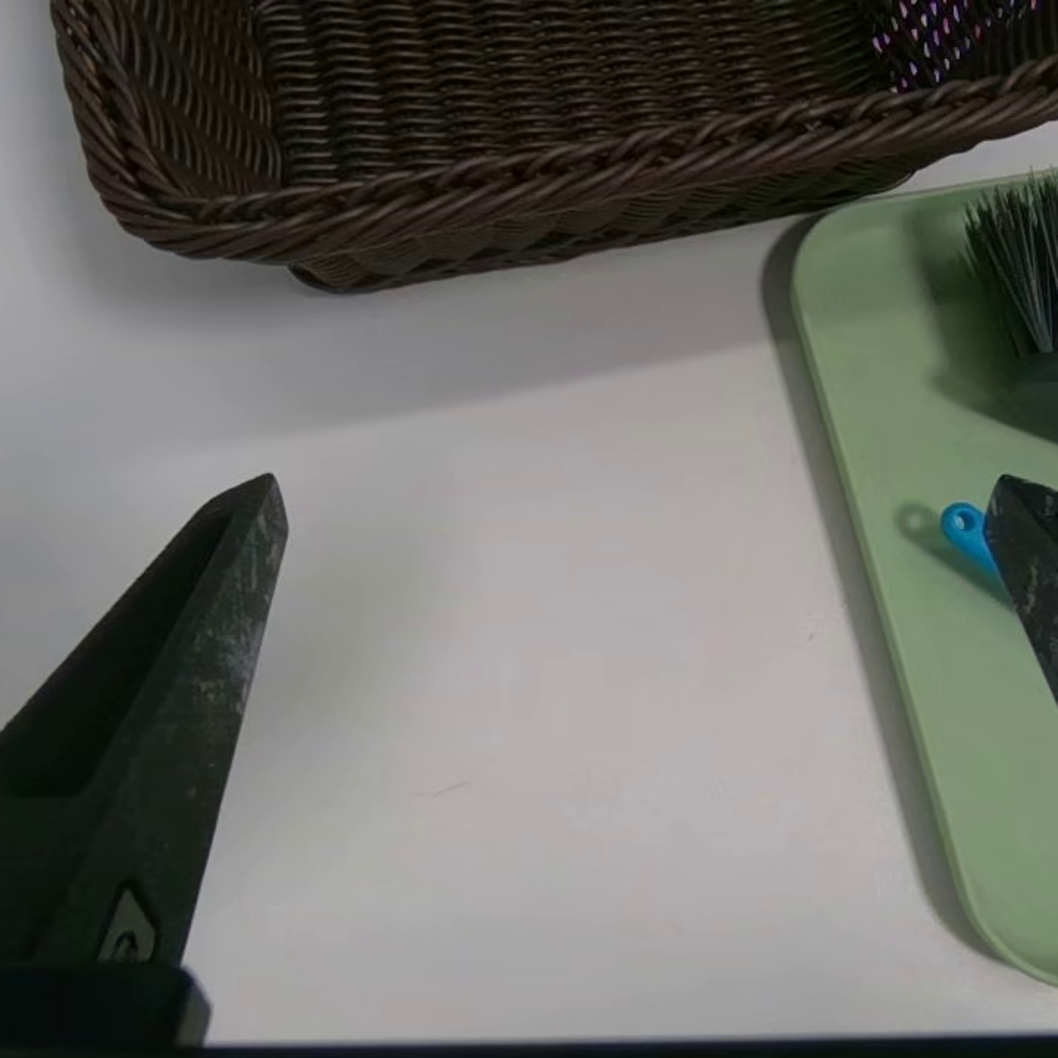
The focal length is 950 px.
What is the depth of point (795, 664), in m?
0.31
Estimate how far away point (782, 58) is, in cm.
36.1
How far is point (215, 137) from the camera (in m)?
0.30
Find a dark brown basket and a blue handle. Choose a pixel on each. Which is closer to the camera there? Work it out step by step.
Dark brown basket: at (368, 141), depth ≈ 35.1 cm
Blue handle: at (961, 519), depth ≈ 31.1 cm
Depths: 31.1 < 35.1
Closer: blue handle
